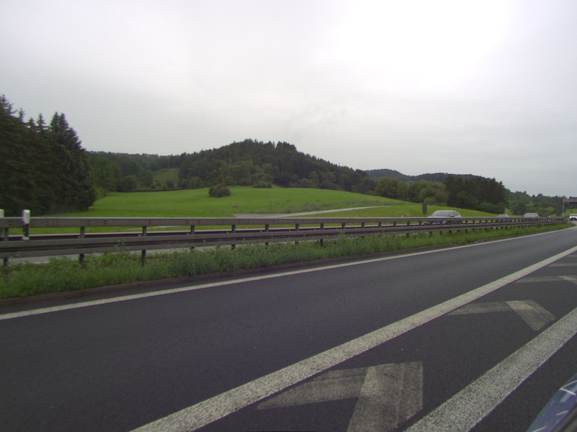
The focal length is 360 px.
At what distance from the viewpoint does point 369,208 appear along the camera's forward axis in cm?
5460

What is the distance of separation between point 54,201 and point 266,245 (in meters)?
58.7

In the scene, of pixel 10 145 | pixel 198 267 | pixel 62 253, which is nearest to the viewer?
pixel 62 253

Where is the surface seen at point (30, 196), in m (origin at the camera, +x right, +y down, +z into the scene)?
(-36.10, -2.63, 49.52)

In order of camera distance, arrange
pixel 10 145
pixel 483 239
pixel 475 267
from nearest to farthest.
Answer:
pixel 475 267
pixel 483 239
pixel 10 145

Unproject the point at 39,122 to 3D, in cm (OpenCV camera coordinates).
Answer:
(-3926, -1417, 5577)

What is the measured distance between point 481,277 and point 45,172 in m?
62.1

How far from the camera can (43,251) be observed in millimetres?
6943

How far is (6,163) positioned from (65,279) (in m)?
51.4

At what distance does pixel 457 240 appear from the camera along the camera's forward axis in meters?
18.8

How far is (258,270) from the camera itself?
936cm

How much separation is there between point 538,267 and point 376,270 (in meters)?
4.86

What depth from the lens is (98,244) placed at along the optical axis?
25.1 feet

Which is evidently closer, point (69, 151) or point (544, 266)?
point (544, 266)

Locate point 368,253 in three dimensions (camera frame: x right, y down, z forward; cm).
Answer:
(284, 128, 1279)

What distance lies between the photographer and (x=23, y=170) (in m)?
47.6

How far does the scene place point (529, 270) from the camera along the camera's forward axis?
9.66 metres

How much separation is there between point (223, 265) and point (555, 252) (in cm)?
1311

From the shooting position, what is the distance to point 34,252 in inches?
269

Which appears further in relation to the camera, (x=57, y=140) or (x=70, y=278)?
(x=57, y=140)

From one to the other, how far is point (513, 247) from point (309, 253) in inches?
433

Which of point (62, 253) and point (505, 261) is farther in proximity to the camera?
point (505, 261)

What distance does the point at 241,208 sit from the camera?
60600 mm
